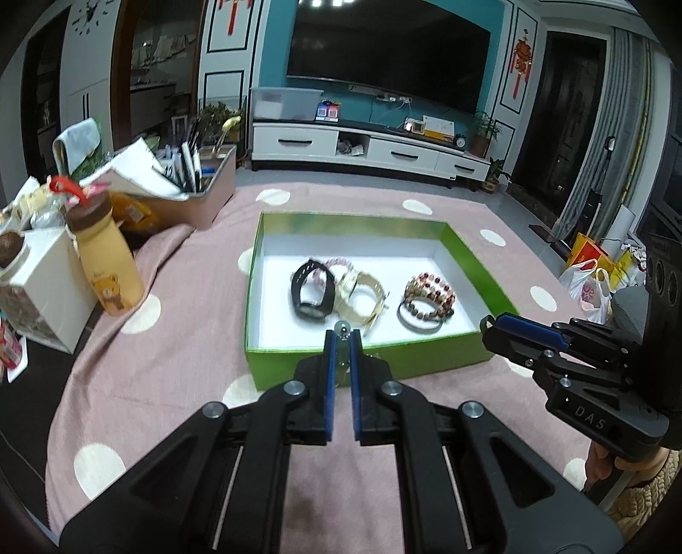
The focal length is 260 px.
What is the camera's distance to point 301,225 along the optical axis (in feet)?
1.129

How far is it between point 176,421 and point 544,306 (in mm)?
570

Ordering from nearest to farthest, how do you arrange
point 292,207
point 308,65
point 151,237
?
point 151,237
point 292,207
point 308,65

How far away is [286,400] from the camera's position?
2.79 inches

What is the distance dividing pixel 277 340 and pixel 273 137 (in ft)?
5.669

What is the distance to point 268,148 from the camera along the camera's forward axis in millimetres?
1667

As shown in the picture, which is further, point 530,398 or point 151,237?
point 151,237

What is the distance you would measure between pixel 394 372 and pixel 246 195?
0.443m

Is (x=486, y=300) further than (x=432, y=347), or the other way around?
(x=486, y=300)

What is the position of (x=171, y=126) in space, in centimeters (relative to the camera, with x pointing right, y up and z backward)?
(-235.4, 200.3, -267.4)

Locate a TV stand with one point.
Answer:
[366,148]

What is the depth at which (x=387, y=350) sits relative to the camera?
0.199m

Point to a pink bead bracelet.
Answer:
(339, 262)

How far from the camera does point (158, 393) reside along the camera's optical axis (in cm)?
18.8

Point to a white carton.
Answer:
(47, 284)

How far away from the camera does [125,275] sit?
233mm

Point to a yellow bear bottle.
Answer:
[109, 260]

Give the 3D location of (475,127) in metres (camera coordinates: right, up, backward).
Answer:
(1.302, 1.381, -2.011)

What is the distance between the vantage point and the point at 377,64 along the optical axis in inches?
61.55

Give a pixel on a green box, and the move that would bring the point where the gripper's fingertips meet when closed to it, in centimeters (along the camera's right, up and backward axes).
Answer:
(472, 260), offset (17.9, 4.8, -19.3)

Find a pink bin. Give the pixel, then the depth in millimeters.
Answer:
(200,200), 362 millimeters

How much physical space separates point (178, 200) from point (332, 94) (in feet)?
6.306

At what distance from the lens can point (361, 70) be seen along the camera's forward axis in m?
1.586
